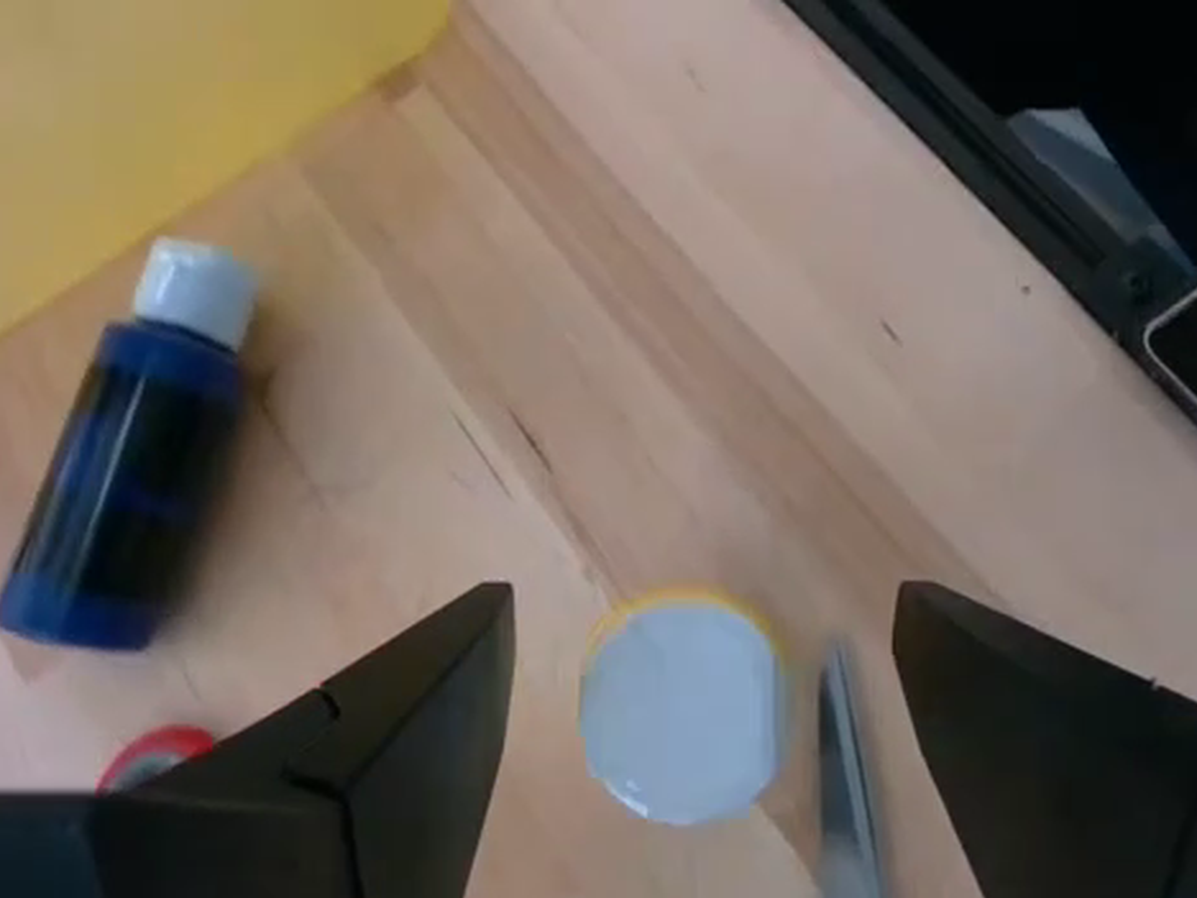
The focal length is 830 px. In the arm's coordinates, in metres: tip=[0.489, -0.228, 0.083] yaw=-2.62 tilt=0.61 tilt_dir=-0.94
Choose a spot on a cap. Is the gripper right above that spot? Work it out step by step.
Cap: pixel (679, 717)
Spot straight below the gripper: (710, 612)
Offset right in the picture ~ -0.004 m
Offset up in the picture ~ -0.013 m
Picture right, in the arm's axes = (cos(yaw), sin(yaw)) = (cos(-2.62), sin(-2.62)) = (-0.867, -0.498)
Picture up, in the arm's axes = (-sin(yaw), cos(yaw)) = (0.498, -0.867)
Move = offset right * picture right + offset up * picture up = -0.004 * (-0.867, -0.498) + (-0.013) * (0.498, -0.867) = (-0.003, 0.013) m
Target = tip + move = (0.489, -0.228) + (-0.003, 0.013) = (0.486, -0.215) m
Length of the move = sqrt((-0.003)**2 + 0.013**2) = 0.013 m
Lined up (within 0.02 m)? 0.013 < 0.02, so yes
